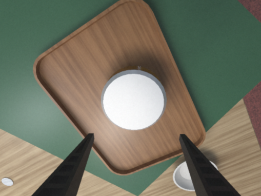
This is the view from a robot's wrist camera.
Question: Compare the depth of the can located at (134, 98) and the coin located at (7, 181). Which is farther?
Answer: the coin

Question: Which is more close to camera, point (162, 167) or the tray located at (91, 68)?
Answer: the tray located at (91, 68)

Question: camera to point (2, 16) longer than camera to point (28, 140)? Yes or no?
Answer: no

